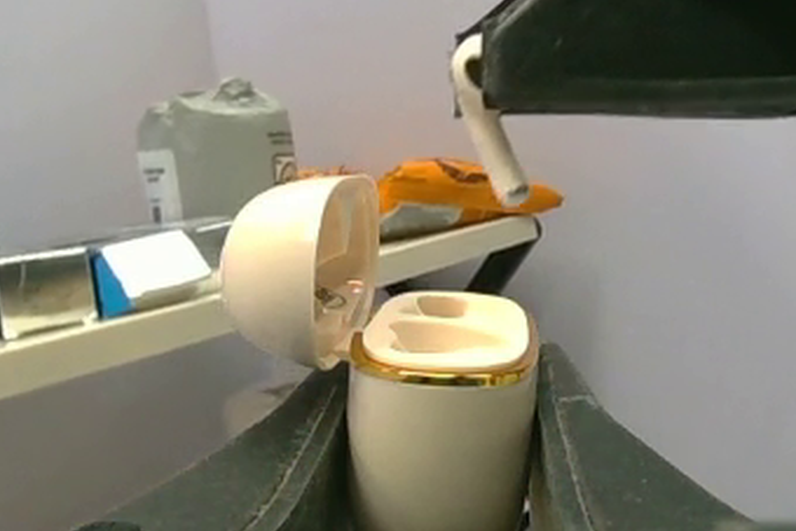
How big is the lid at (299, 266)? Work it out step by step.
True size ≈ 2.4 cm
Edges: (299, 181), (299, 363)
Size in the image = 363 - 181 = 182 px
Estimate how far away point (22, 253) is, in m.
0.47
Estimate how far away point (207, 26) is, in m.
0.87
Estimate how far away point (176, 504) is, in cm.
8.0
